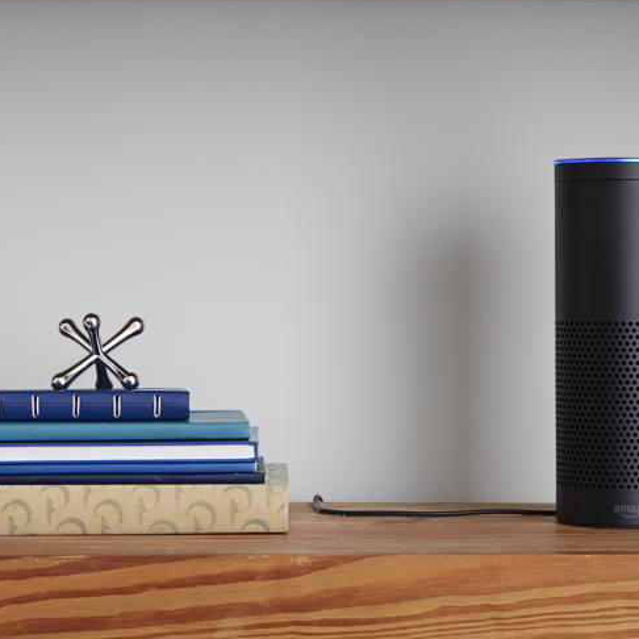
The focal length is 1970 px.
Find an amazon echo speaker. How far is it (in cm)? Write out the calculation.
Pixel: (618, 342)
Endpoints: (615, 158), (621, 526)
Apparent size = √((621 - 615)² + (526 - 158)²) = 368 px
Actual size ≈ 23.6 cm
Depth = focal length · actual size / apparent size = 1970 · 23.6 / 368 = 126.3 cm
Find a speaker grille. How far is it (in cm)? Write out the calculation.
Pixel: (618, 405)
Endpoints: (614, 321), (623, 489)
Apparent size = √((623 - 614)² + (489 - 321)²) = 168 px
Actual size ≈ 10.8 cm
Depth = focal length · actual size / apparent size = 1970 · 10.8 / 168 = 126.6 cm
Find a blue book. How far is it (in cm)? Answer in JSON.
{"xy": [76, 404], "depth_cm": 123.0}
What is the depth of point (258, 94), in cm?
140.7
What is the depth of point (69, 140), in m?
1.395
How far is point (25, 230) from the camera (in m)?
1.390
